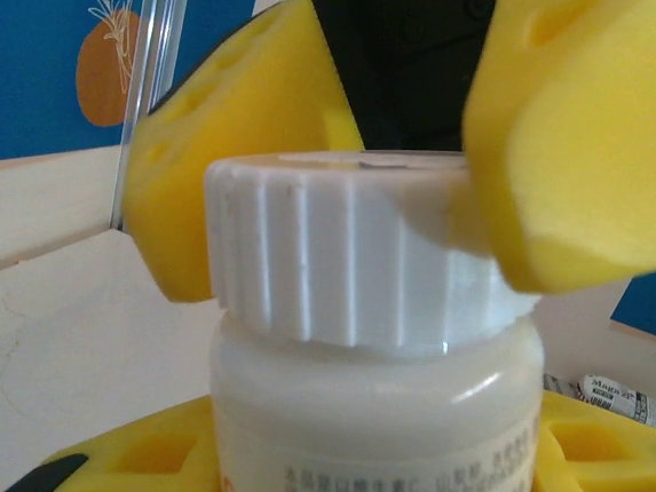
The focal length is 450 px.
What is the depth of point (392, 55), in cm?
11.0
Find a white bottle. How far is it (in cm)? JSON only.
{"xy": [378, 360], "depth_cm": 5.0}
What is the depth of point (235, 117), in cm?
6.9
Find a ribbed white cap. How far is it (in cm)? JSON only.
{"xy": [289, 263], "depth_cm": 4.6}
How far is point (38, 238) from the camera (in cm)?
58.4
